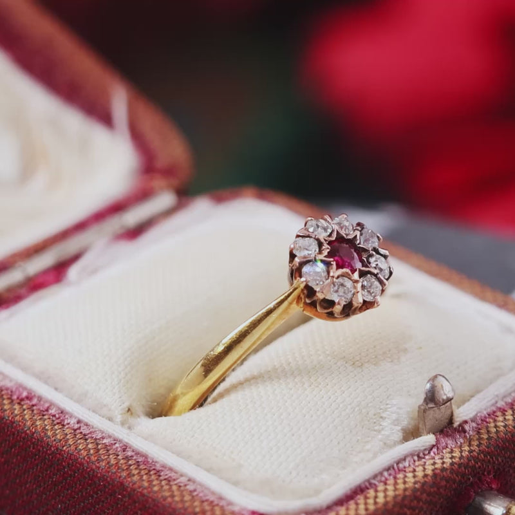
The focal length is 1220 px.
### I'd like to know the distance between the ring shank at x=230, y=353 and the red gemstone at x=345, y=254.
0.5 inches

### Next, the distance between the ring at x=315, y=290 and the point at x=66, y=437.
0.8 inches

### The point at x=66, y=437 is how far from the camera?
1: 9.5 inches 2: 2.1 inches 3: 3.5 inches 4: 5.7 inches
3

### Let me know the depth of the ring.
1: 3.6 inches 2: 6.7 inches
1

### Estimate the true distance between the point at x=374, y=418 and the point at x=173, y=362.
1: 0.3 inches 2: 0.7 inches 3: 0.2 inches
2

